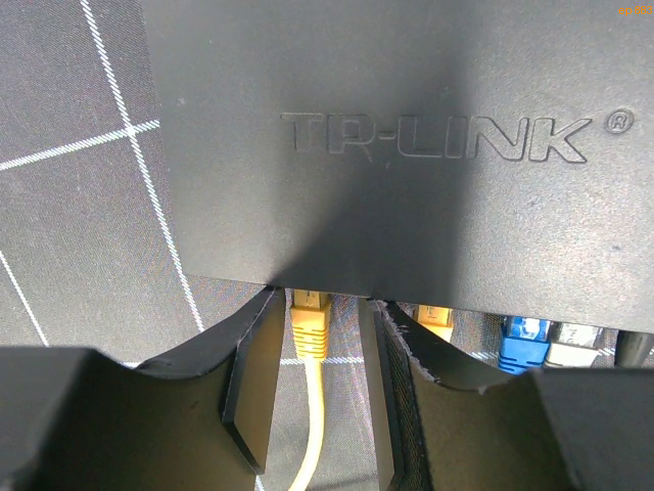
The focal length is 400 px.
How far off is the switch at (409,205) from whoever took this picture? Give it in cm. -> 11.0
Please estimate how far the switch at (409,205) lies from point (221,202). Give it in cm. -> 5.7
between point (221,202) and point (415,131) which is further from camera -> point (221,202)
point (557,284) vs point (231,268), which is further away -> point (231,268)
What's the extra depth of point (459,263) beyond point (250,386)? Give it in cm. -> 2.3
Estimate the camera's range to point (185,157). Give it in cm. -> 12.1
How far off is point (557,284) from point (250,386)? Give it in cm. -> 8.4
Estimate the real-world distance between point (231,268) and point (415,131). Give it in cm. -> 7.2
